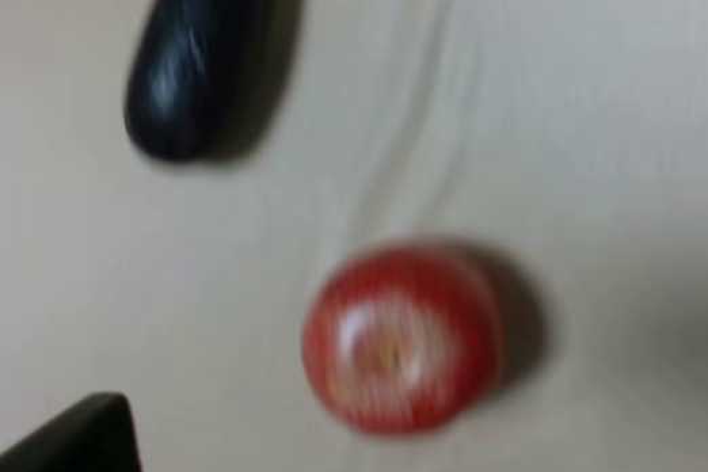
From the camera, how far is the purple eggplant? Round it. 31cm.
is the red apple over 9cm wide Nope.
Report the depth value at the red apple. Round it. 27cm.
